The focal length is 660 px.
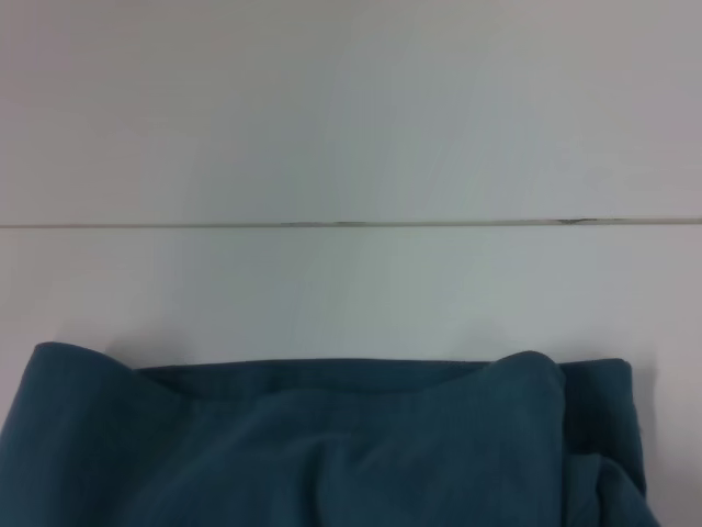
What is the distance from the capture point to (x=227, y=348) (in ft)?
1.048

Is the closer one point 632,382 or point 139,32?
point 632,382

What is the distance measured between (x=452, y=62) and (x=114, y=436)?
10.64 inches

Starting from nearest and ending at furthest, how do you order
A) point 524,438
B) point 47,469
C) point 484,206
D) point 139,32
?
point 524,438, point 47,469, point 484,206, point 139,32

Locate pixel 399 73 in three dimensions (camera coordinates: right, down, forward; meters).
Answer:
(0.025, -0.116, 0.398)

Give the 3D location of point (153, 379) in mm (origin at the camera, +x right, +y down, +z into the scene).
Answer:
(-97, 54, 318)

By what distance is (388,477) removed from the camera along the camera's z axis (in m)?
0.249

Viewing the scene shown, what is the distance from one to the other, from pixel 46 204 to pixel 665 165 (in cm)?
35.7

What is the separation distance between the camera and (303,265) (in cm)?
33.5

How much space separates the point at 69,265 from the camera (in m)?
0.386

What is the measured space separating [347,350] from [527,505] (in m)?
0.105

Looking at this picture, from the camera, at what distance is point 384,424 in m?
0.270

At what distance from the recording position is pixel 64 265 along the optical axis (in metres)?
0.387

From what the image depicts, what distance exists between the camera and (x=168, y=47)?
1.604 feet

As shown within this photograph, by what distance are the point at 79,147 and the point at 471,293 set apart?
0.296 meters

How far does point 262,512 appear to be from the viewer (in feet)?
0.844

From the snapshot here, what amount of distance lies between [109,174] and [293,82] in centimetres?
13.0

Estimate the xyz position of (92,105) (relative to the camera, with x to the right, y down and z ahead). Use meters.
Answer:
(-0.187, -0.113, 0.473)

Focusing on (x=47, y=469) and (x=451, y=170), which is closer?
(x=47, y=469)

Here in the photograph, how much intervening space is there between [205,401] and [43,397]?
7.0 centimetres

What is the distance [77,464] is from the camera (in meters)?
0.282

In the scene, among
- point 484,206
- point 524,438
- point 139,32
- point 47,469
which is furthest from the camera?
point 139,32
